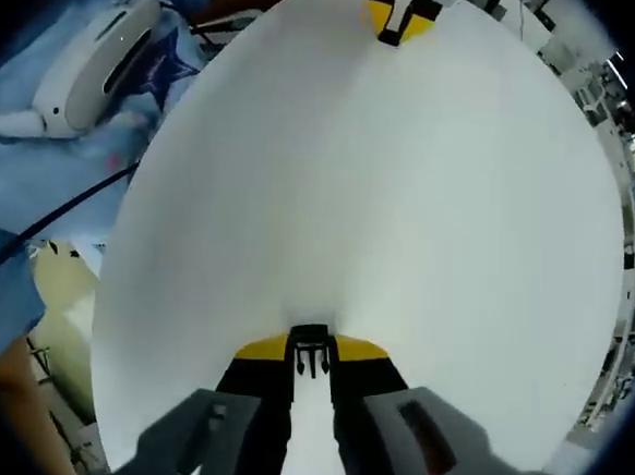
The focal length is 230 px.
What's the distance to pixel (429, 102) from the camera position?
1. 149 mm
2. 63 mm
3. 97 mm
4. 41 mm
1
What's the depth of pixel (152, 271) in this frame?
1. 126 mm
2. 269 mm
1
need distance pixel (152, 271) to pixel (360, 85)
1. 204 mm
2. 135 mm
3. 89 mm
1
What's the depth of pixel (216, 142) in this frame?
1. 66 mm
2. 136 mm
2
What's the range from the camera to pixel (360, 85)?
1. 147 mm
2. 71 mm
1
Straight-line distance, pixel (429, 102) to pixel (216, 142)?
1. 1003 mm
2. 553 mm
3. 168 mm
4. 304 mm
3
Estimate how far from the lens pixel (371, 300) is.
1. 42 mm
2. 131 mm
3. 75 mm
2
